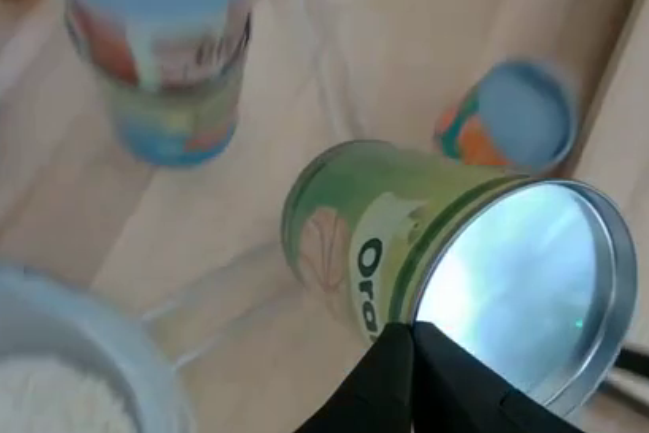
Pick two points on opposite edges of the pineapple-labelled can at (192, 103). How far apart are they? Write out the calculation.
Real span ~ 6.1 cm
Edges: (114, 124), (240, 92)
Span in pixels = sqrt((240 - 114)**2 + (124 - 92)**2) = 130 px
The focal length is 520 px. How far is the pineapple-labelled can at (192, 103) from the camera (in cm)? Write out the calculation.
Depth = focal length * real span / span in pixels = 520 * 6.1 / 130 = 24.4 cm
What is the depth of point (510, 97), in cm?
28.4
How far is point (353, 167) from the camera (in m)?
0.161
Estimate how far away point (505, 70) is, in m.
0.285
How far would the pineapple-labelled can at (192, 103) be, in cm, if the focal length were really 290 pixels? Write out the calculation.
Depth = focal length * real span / span in pixels = 290 * 6.1 / 130 = 13.6 cm
